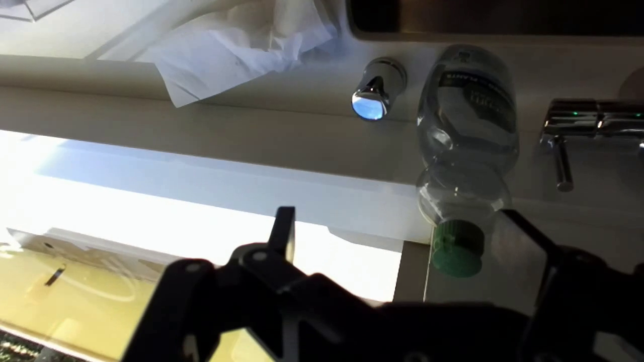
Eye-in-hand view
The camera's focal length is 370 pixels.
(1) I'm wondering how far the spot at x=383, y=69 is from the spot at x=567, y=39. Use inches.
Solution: 6.5 inches
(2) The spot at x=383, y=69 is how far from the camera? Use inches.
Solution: 14.8 inches
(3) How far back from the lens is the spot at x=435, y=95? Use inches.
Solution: 11.7 inches
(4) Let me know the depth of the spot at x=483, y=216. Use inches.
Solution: 8.9 inches
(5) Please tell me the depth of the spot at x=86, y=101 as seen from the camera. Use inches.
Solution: 21.7 inches
